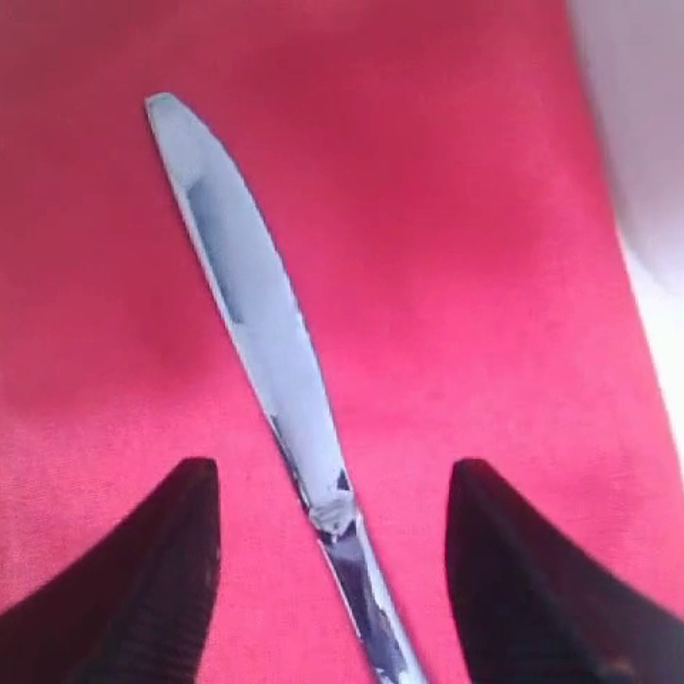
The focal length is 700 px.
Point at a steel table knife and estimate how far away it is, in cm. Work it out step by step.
Position in the image: (250, 307)
Opposite edges: (259, 401), (321, 376)
Span in pixels = sqrt((321 - 259)^2 + (401 - 376)^2) = 67 px
Physical span: about 1.4 cm
Depth = focal length * physical span / span in pixels = 700 * 1.4 / 67 = 14.6 cm
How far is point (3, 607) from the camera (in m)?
0.132
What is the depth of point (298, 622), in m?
0.142
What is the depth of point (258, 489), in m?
0.145
